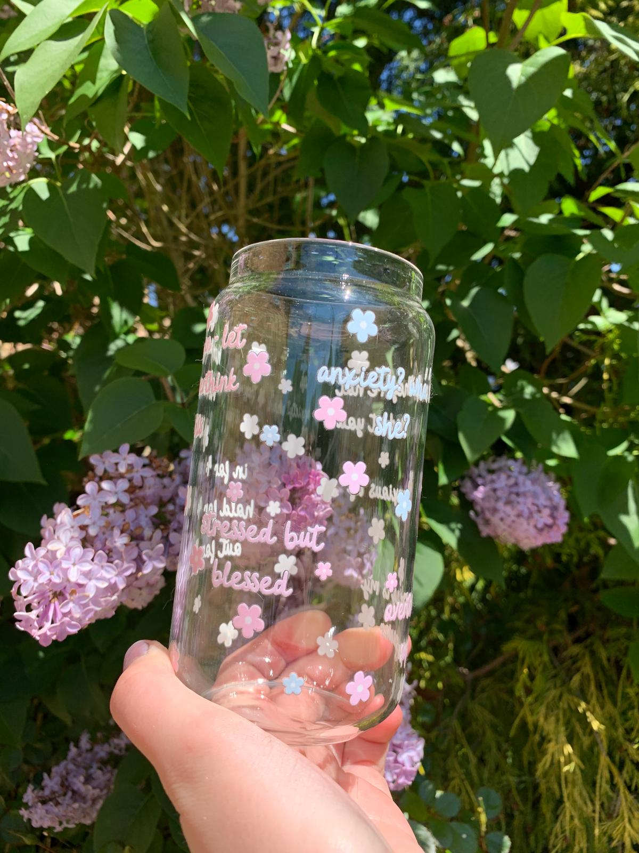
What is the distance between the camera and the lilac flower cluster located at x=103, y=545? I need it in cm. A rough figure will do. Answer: It's about 36 cm away.
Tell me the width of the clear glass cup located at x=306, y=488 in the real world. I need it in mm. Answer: I'd estimate 67 mm.
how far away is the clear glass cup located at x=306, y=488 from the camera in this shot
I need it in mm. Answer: 304 mm or so.
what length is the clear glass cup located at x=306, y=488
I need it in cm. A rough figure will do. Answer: About 15 cm.
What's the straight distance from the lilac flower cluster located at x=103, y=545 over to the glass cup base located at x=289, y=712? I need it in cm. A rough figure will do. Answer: About 10 cm, straight-line.
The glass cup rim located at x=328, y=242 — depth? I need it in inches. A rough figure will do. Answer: Depth: 12 in.
